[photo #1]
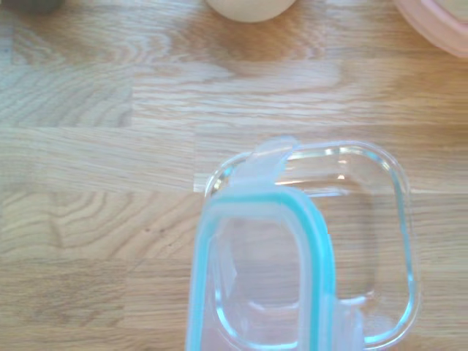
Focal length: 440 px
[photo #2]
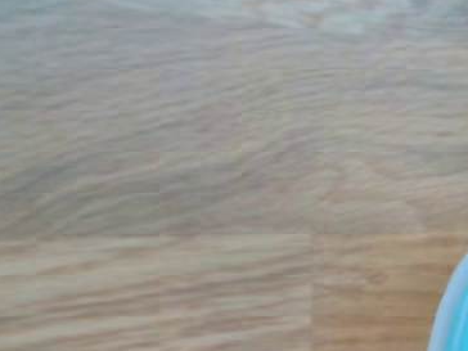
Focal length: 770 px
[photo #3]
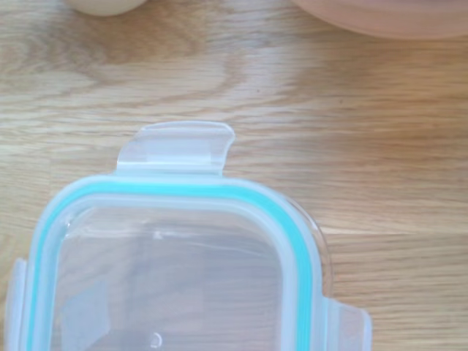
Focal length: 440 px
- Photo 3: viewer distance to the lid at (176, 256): 9 inches.
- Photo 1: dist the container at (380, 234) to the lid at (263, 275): 4 inches.
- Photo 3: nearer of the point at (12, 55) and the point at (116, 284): The point at (116, 284).
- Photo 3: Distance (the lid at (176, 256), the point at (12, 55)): 7 inches.
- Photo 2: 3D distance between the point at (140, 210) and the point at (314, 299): 2 inches.
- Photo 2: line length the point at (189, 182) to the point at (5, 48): 2 inches.
